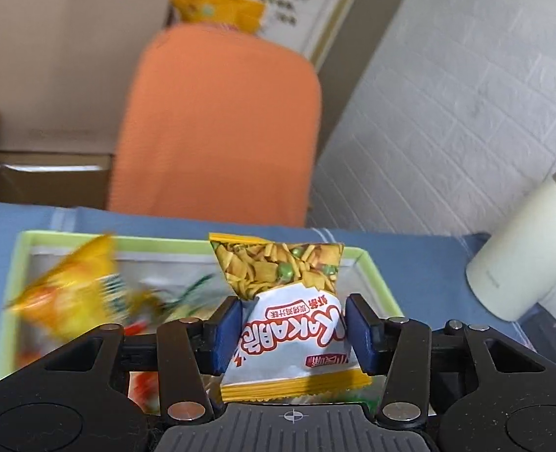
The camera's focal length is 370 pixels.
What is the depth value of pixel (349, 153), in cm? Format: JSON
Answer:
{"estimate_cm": 104.5}
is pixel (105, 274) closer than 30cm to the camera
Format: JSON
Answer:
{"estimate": true}
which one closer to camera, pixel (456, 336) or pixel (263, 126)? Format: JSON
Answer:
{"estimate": "pixel (456, 336)"}
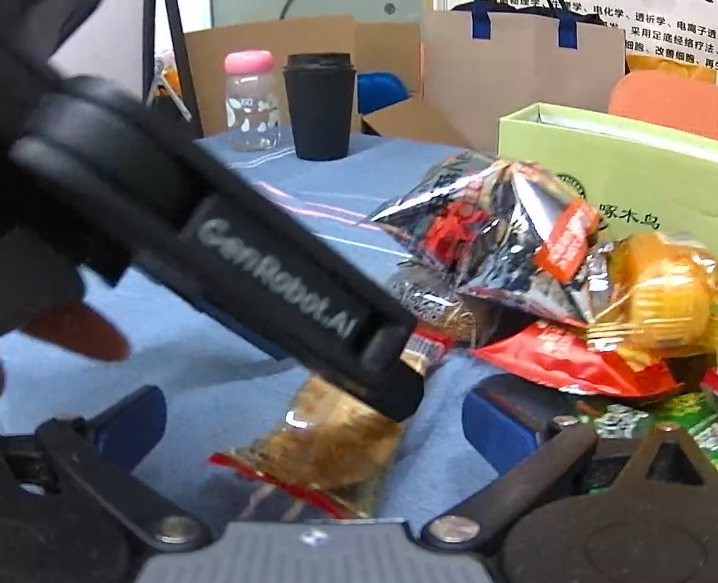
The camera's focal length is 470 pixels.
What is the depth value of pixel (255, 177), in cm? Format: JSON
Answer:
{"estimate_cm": 47.8}
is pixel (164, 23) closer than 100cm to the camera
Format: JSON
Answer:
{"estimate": true}
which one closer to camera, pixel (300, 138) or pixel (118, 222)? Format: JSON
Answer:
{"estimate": "pixel (118, 222)"}
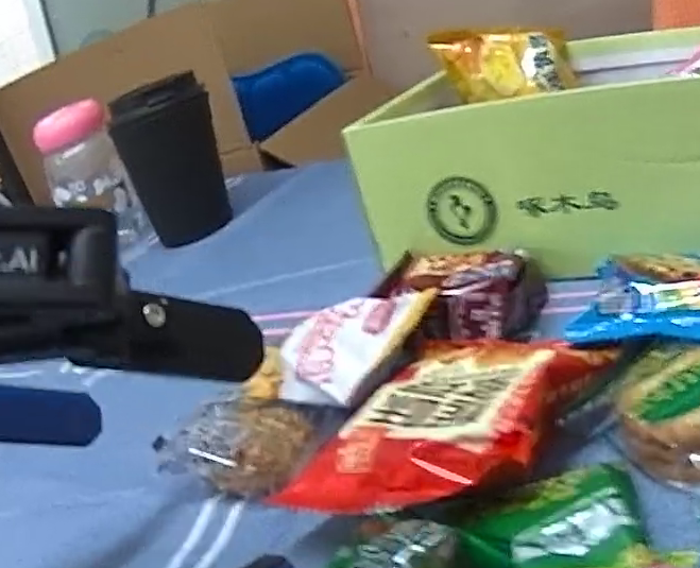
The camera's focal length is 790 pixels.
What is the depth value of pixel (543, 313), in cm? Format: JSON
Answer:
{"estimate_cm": 34.4}
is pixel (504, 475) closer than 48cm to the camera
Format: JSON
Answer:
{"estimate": true}
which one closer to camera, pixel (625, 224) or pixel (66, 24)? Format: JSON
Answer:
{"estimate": "pixel (625, 224)"}
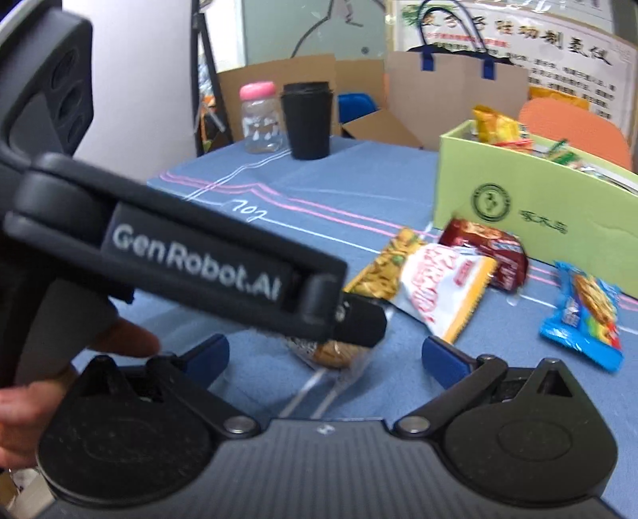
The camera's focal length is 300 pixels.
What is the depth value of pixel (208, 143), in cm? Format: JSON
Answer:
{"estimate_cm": 77.1}
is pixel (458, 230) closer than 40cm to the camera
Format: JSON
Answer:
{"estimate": true}
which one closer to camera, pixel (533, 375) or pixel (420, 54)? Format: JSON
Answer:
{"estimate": "pixel (533, 375)"}
